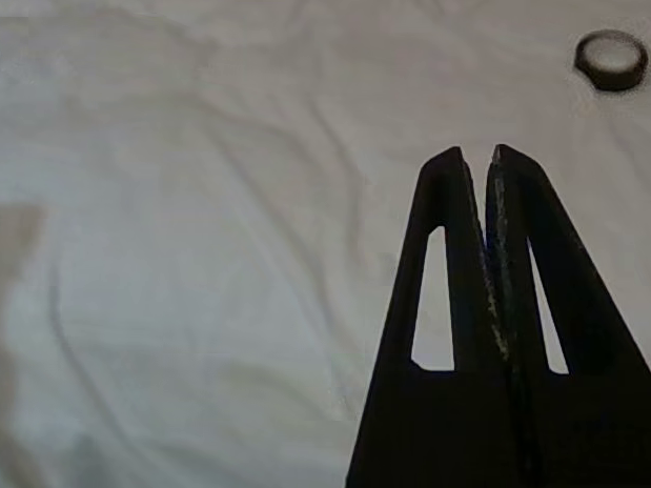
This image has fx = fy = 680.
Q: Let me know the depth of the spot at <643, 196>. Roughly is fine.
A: ~37 cm
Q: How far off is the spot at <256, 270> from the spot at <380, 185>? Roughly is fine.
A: ~9 cm
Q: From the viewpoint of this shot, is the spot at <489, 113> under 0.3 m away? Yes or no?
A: no
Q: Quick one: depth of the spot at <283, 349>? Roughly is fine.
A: ~36 cm
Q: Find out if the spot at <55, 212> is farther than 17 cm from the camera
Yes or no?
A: yes
